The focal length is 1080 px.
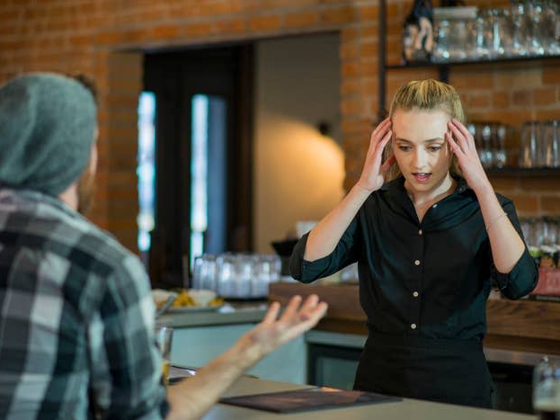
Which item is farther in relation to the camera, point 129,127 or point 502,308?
point 129,127

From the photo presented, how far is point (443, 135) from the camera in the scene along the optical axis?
2.42 metres

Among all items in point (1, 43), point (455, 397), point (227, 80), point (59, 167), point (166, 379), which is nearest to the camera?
point (59, 167)

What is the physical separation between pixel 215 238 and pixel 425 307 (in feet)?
18.3

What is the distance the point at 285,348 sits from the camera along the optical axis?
3.88 metres

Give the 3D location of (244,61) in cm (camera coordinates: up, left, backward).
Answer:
(110, 27, -798)

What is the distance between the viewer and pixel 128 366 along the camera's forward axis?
1436 mm

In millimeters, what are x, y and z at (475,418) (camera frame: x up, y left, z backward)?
(-361, -340, -1860)

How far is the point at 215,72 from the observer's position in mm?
7866

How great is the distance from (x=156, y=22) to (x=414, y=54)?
183 cm

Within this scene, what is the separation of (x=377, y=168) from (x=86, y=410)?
115 centimetres

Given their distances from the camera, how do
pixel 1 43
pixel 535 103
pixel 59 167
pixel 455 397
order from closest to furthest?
pixel 59 167
pixel 455 397
pixel 535 103
pixel 1 43

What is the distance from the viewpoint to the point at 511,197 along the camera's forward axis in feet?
14.7

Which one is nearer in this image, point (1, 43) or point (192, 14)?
point (192, 14)

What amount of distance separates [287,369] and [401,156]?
5.29ft

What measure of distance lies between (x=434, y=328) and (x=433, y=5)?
8.57 feet

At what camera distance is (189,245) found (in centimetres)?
773

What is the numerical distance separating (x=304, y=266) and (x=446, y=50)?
218 cm

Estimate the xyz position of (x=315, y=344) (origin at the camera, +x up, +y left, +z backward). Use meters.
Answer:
(-0.48, -0.13, -3.82)

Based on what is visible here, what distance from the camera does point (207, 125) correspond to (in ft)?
25.7

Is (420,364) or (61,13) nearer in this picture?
(420,364)

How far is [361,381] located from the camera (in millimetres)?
2482

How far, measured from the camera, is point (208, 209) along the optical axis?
790 cm
